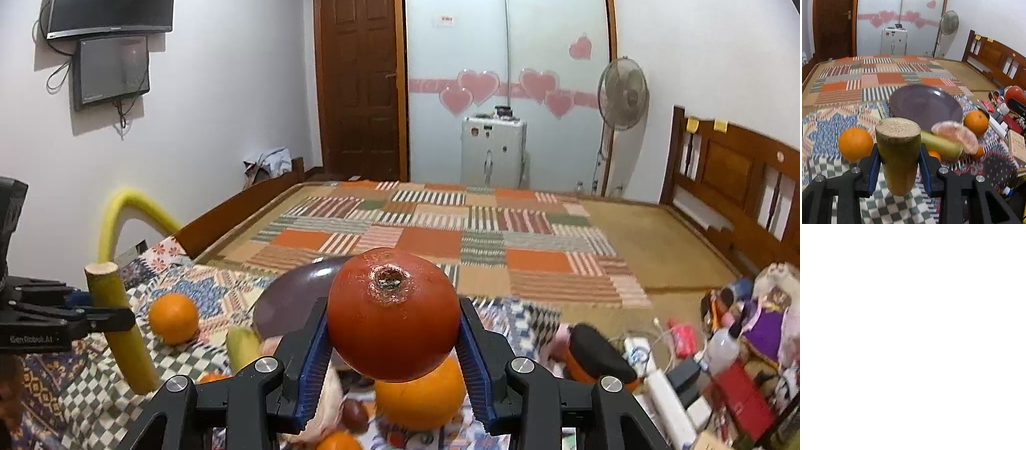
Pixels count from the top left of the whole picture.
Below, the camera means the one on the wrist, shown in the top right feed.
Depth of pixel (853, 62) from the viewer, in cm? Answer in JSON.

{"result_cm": 98.6}

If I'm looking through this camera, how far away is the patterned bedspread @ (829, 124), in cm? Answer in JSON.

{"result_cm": 24.5}

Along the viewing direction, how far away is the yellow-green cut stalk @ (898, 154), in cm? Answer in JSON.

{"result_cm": 8.6}

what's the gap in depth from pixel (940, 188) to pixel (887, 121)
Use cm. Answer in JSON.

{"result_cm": 3.4}

